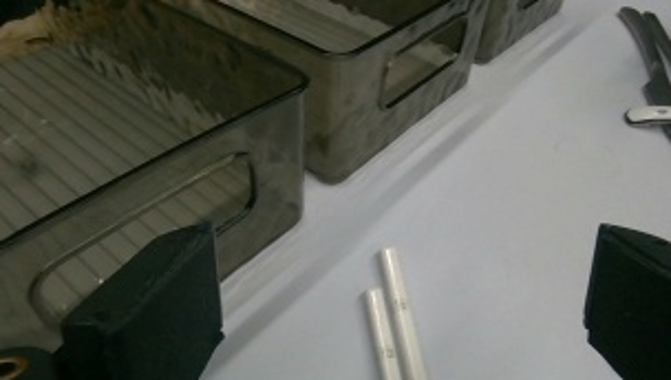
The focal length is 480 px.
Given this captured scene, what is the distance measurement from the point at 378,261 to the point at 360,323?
3.5 cm

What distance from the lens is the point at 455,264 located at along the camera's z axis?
0.23m

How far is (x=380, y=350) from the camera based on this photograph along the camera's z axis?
194 mm

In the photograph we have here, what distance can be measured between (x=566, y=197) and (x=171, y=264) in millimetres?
242

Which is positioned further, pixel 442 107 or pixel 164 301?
pixel 442 107

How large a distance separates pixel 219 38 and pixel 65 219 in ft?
0.38

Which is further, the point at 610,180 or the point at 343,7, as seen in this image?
the point at 343,7

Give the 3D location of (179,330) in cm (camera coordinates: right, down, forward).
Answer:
(-2.6, 2.4, 8.1)

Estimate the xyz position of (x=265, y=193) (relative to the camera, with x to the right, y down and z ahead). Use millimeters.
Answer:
(-29, 2, 207)

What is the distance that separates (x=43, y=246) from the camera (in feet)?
0.45

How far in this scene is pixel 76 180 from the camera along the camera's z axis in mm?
256

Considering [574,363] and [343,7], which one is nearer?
[574,363]

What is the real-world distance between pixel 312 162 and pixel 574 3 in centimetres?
34.7

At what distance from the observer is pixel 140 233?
0.754 ft

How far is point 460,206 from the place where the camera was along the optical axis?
0.841 feet

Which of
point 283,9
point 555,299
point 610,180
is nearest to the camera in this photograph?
point 555,299

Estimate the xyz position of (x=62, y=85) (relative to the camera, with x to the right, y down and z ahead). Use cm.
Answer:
(-17.2, -6.6, 31.6)

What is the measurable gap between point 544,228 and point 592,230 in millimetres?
27

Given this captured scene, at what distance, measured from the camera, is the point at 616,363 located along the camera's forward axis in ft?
0.28

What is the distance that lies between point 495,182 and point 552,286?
72 mm

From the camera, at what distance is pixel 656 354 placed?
0.07 metres

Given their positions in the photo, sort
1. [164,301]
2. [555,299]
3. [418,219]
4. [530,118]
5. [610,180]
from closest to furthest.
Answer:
[164,301] → [555,299] → [418,219] → [610,180] → [530,118]

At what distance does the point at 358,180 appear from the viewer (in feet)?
0.88
